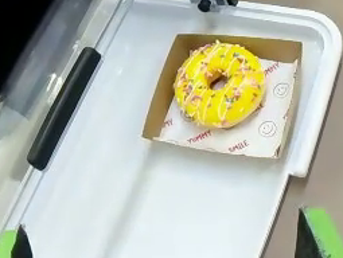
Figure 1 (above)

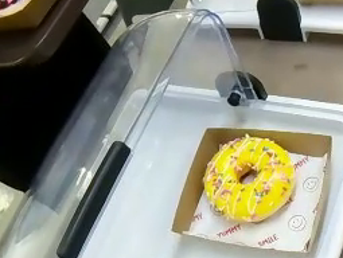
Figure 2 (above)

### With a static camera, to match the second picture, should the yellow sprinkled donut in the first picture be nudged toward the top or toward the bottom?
toward the bottom

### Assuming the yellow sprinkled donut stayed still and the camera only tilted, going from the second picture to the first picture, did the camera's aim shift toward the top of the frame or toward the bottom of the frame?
toward the bottom of the frame

